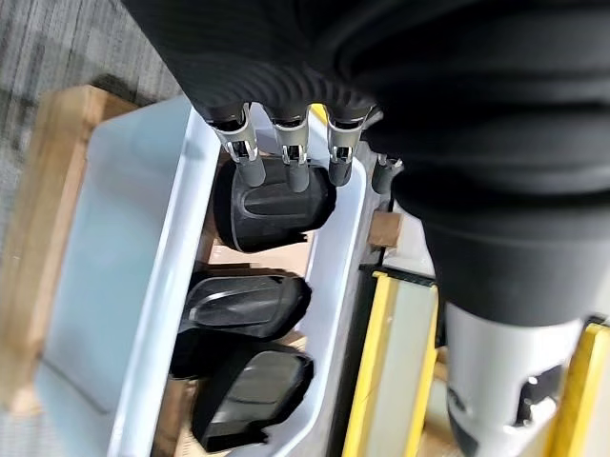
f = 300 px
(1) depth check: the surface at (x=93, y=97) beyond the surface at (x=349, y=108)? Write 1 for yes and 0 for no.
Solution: 1
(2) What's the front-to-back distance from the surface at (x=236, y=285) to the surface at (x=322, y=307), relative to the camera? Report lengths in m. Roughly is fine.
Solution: Approximately 0.17 metres
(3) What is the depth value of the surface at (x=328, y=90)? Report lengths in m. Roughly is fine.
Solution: Approximately 0.09 metres
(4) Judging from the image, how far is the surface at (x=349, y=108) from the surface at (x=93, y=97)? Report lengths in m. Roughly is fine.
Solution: Approximately 0.41 metres
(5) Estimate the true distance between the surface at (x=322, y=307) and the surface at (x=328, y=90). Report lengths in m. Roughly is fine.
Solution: Approximately 0.49 metres
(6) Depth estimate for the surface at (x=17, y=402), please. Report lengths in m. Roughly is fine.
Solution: Approximately 0.38 metres
